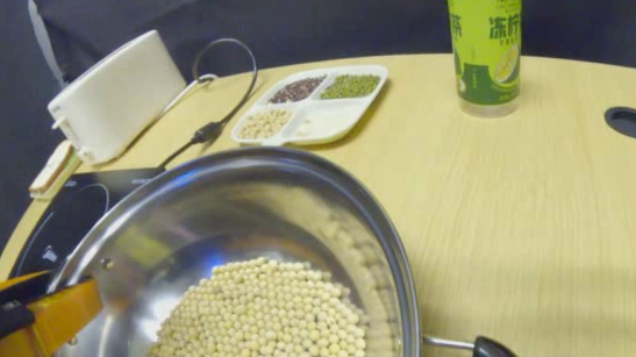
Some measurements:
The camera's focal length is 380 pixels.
How far does the camera sit from the surface at (x=281, y=133)? The camera is 39.1 cm from the surface at (x=281, y=133).
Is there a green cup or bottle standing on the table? Yes, a green one with a printed label is standing there.
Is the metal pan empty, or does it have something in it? Partly filled with pale round beans
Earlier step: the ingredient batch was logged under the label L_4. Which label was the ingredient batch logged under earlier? The batch was logged under the label L_4.
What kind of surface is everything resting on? A light wood-look tabletop
Who's closer to the camera, the pot near (x=223, y=215) or the surface at (x=292, y=341)? The surface at (x=292, y=341), it seems.
Does the camera see the surface at (x=578, y=16) from a shorter distance than the surface at (x=502, y=76)? no
